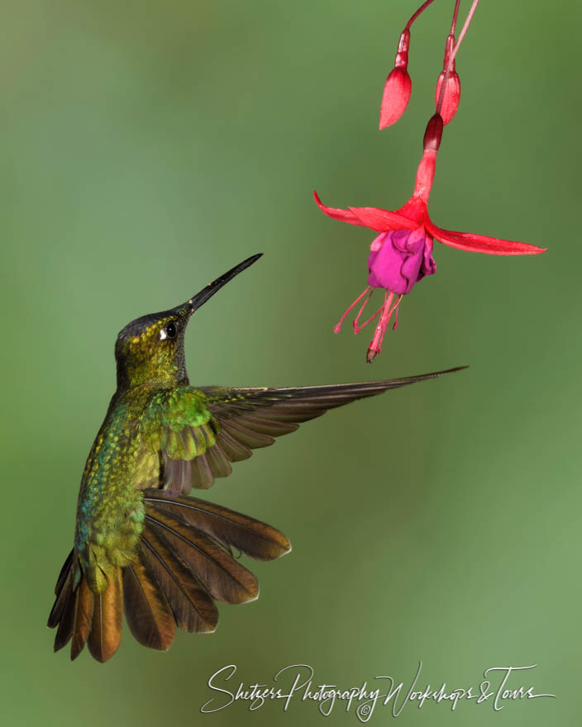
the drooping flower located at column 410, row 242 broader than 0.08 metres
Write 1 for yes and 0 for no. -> 0
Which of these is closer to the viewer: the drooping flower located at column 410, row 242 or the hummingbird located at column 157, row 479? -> the drooping flower
